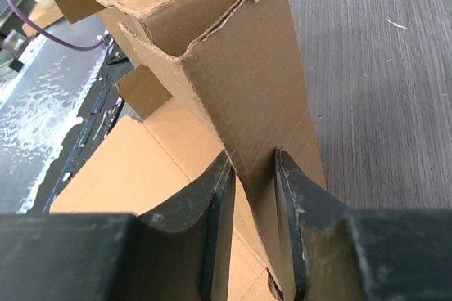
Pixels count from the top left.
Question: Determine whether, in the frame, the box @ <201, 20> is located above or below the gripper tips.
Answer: Above

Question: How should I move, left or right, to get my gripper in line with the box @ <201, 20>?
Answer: Left

